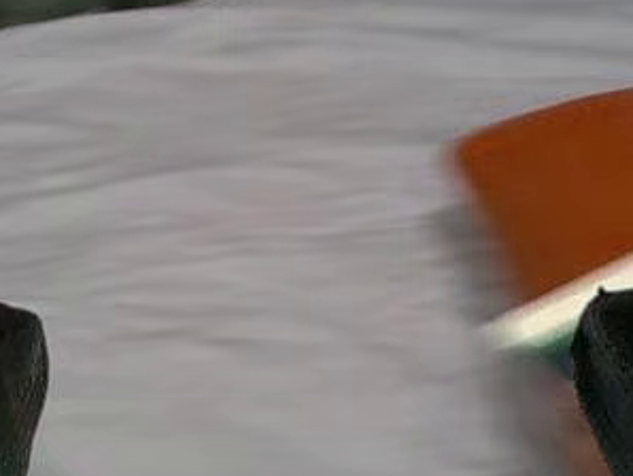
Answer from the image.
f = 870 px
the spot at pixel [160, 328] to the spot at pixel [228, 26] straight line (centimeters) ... 41
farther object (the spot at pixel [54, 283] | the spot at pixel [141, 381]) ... spot at pixel [54, 283]
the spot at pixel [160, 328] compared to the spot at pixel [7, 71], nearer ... spot at pixel [160, 328]
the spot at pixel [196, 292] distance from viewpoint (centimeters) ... 53
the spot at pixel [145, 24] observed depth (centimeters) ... 84
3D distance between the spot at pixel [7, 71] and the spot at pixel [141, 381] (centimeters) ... 46
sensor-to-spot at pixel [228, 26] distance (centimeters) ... 83
